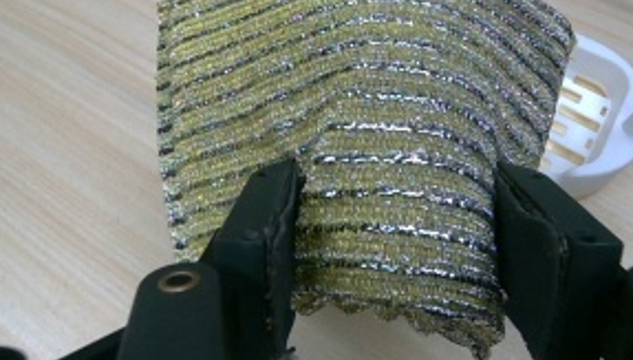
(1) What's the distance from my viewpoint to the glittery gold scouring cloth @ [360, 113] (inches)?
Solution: About 3.6 inches.
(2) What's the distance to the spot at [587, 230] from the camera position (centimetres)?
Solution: About 7.0 centimetres.
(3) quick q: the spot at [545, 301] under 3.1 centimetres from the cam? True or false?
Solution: False.
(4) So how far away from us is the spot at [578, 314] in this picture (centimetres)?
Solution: About 7.0 centimetres.
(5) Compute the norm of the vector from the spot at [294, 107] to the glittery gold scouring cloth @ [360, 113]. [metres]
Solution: About 0.017 metres.
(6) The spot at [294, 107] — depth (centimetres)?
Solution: About 10.3 centimetres.
